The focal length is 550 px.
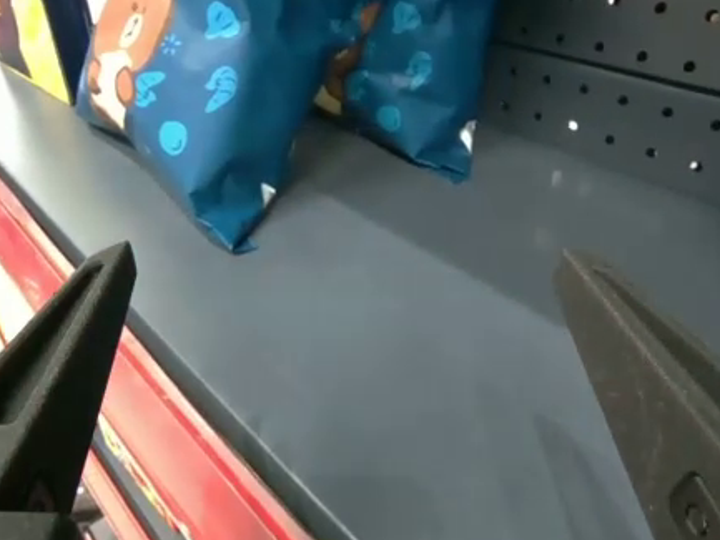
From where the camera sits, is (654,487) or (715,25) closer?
(654,487)

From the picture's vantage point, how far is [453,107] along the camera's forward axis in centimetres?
34.5

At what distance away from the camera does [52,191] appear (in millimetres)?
309

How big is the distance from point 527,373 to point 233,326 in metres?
0.124

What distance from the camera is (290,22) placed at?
259 mm

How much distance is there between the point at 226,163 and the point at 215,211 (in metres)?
0.025

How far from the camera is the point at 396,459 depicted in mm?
193

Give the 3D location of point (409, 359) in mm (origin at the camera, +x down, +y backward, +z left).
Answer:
(37, -230, -20)

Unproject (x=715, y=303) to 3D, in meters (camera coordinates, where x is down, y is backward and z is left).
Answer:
(0.016, -0.272, -0.165)

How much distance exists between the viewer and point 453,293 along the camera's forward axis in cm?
26.6

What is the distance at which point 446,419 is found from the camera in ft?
0.683

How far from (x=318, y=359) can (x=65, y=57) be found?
1.058 ft

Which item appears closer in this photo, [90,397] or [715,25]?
[90,397]

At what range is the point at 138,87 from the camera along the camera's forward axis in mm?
259

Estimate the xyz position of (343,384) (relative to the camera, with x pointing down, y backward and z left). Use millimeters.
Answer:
(45, -217, 7)

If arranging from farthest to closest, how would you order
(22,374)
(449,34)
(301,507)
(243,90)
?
1. (449,34)
2. (243,90)
3. (301,507)
4. (22,374)

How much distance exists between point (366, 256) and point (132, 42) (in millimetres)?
164

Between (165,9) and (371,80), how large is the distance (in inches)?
5.03

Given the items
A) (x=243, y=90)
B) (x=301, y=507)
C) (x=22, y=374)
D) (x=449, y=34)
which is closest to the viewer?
(x=22, y=374)

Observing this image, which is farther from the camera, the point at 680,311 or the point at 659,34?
the point at 659,34

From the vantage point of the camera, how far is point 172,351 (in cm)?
22.4

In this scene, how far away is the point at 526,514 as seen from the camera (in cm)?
18.1

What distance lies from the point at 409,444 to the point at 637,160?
264 mm
